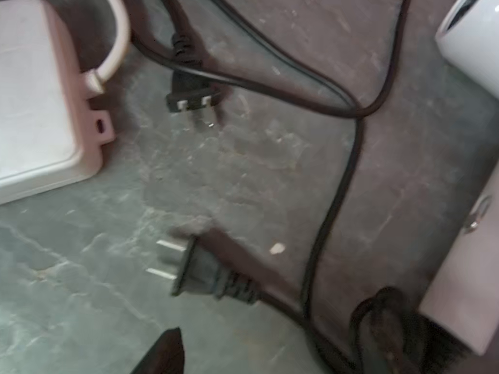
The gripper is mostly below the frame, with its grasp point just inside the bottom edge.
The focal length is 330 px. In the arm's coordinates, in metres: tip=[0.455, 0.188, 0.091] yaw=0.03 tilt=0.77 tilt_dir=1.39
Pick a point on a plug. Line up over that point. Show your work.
Plug: at (203, 276)
Going straight down, the gripper lands at: (245, 314)
Offset right in the image ≈ -0.022 m
Offset up in the image ≈ 0.018 m
Image right, in the arm's axes = (cos(yaw), sin(yaw)) = (cos(0.03), sin(0.03)) = (1.000, 0.030)
Image up, in the arm's axes = (-sin(yaw), cos(yaw)) = (-0.030, 1.000)
Move = offset right × image right + offset up × image up = -0.022 × (1.000, 0.030) + 0.018 × (-0.030, 1.000) = (-0.023, 0.017) m
Goal = tip + move = (0.455, 0.188) + (-0.023, 0.017) = (0.432, 0.205) m
Length of the move = √((-0.023)² + 0.017²) = 0.029 m
Already lined up (within 0.02 m)? 0.029 ≥ 0.02, so no
